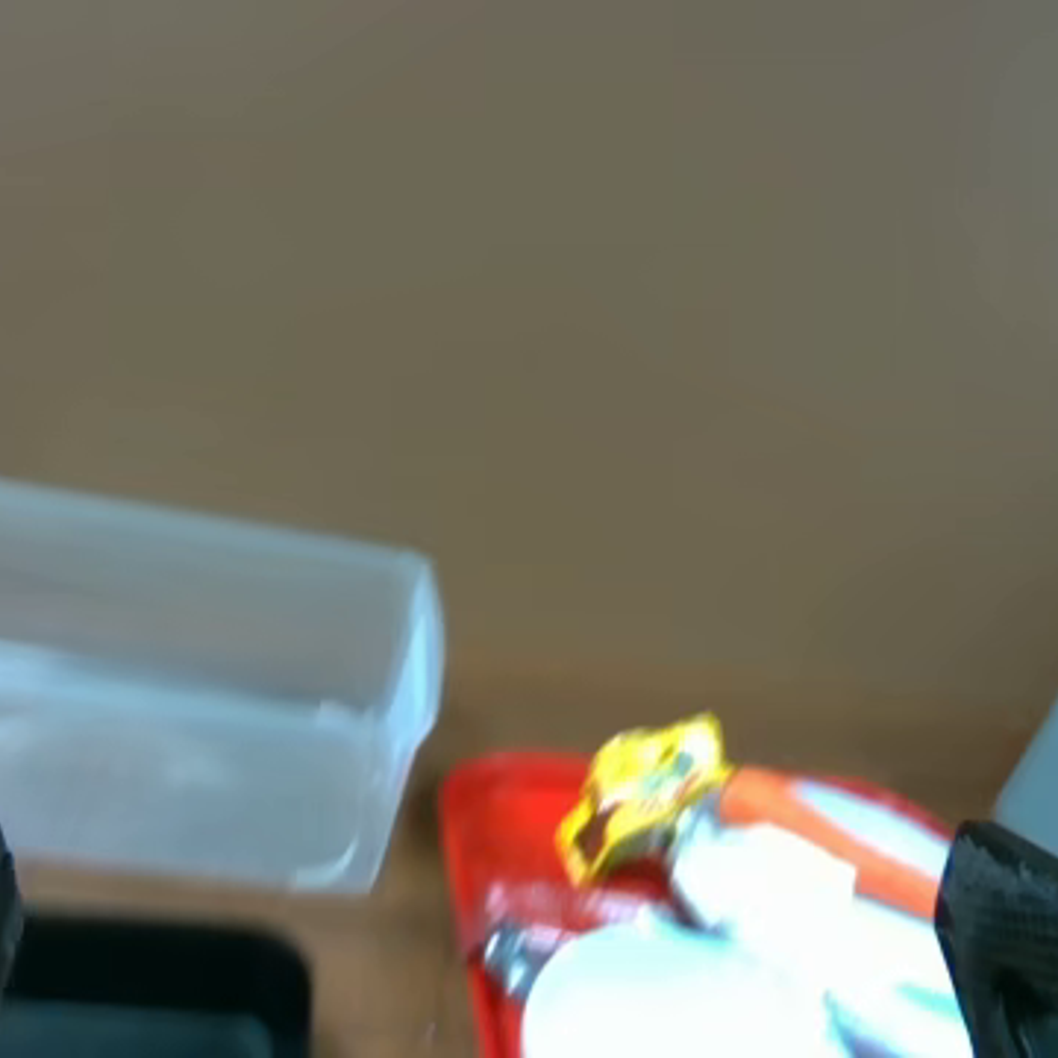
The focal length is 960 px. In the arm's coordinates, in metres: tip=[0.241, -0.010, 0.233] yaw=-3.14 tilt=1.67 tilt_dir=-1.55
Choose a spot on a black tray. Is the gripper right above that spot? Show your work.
Black tray: at (142, 988)
Where the gripper would land: below the image
Offset right in the image ≈ -0.077 m
Offset up in the image ≈ 0.188 m
Image right, in the arm's axes = (cos(yaw), sin(yaw)) = (cos(-3.14), sin(-3.14)) = (-1.000, -0.002)
Image up, in the arm's axes = (-sin(yaw), cos(yaw)) = (0.002, -1.000)
Move = offset right · image right + offset up · image up = -0.077 · (-1.000, -0.002) + 0.188 · (0.002, -1.000) = (0.077, -0.188) m
Target = tip + move = (0.241, -0.010) + (0.077, -0.188) = (0.318, -0.198) m
Length of the move = √(0.077² + (-0.188)²) = 0.203 m
Lined up (within 0.02 m)? 0.203 ≥ 0.02, so no
